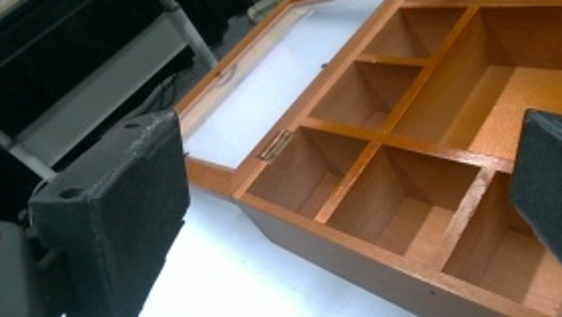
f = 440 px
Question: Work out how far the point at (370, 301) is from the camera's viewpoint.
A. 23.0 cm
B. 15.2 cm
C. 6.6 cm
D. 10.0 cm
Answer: A

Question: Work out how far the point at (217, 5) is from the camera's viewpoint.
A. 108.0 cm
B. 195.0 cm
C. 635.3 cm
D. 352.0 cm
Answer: B

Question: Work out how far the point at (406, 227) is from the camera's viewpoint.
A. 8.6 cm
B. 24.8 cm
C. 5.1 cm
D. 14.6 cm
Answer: B

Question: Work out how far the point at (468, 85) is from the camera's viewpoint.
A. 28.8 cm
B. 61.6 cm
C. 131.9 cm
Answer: A

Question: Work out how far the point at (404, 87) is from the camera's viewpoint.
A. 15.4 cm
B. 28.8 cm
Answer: B

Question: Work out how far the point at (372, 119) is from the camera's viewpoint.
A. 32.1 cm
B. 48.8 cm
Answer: A

